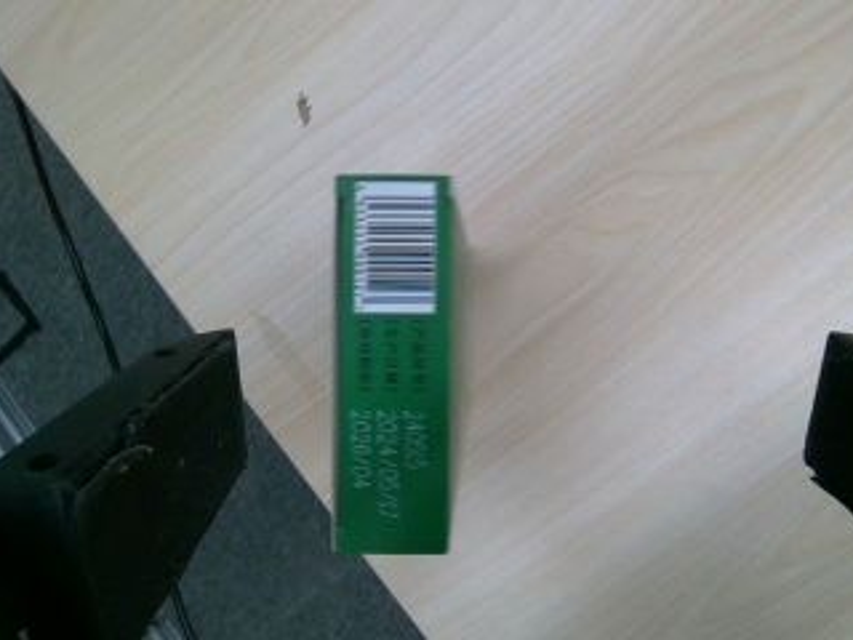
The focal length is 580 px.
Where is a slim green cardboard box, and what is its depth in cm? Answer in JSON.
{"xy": [393, 366], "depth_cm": 13.8}
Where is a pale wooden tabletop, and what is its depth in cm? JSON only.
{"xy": [707, 201], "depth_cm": 27.0}
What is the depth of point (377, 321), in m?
0.138
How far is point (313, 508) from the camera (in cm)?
94.2
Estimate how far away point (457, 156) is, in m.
0.279
